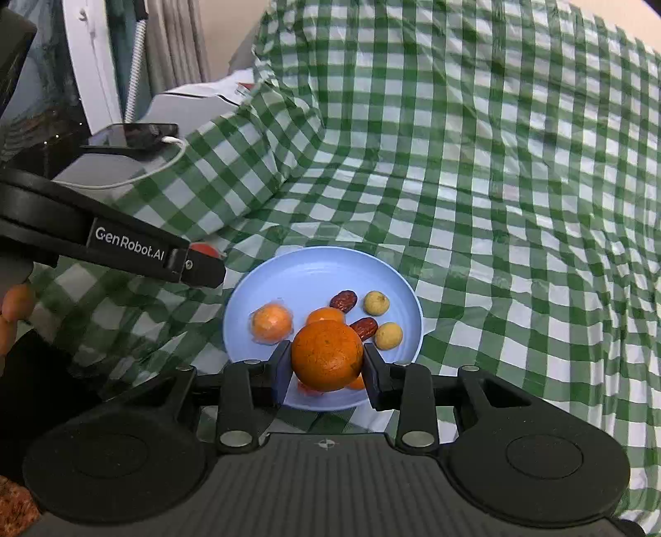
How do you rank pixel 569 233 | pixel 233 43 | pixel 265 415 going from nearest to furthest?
pixel 265 415 → pixel 569 233 → pixel 233 43

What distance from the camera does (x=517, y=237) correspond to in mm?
412

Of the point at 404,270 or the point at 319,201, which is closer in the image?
the point at 404,270

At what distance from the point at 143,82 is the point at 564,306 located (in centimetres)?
106.5

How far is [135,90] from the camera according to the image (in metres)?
0.556

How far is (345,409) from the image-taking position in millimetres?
260

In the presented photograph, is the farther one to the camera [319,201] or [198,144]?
[319,201]

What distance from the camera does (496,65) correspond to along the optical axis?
0.425 meters

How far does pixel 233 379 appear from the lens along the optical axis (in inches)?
3.27

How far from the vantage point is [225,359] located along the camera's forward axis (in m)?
0.286

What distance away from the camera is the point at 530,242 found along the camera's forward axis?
1.320 ft

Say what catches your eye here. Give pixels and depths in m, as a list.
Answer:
- light blue plate (313, 272): 0.365 m
- big orange (326, 355): 0.120 m
- black phone (132, 136): 0.326 m

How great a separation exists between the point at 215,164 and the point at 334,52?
1.182ft

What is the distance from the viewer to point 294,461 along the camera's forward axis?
5.1cm

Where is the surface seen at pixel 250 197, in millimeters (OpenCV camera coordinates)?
(-116, -117, 441)

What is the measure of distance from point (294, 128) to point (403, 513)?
23.49 inches

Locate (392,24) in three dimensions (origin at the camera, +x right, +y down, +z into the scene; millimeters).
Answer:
(127, -499, 453)

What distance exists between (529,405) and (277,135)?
1.769 ft
